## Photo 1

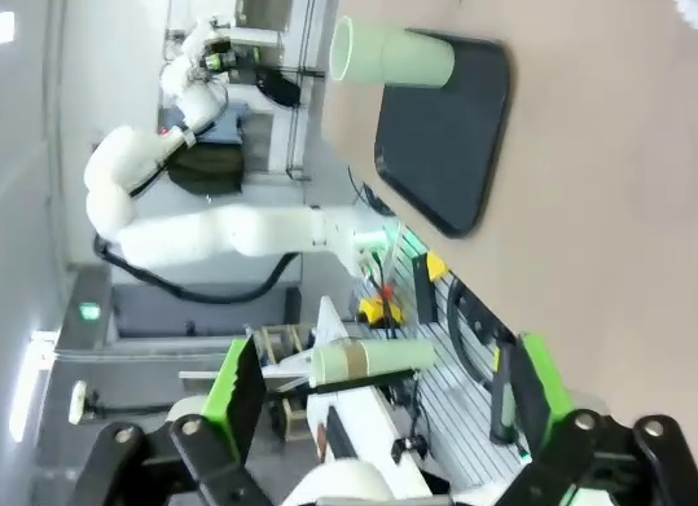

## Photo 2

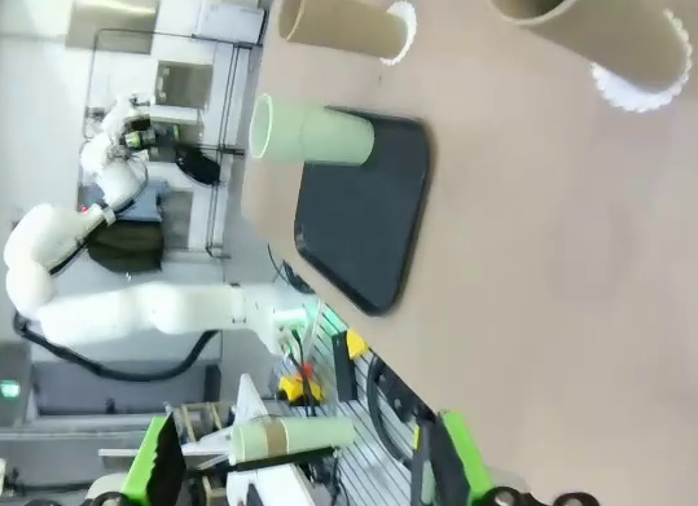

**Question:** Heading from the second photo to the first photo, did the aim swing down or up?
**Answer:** down

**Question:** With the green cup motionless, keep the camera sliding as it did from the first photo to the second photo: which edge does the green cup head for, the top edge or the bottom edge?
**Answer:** the bottom edge

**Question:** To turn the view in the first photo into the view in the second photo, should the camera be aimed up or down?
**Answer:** up

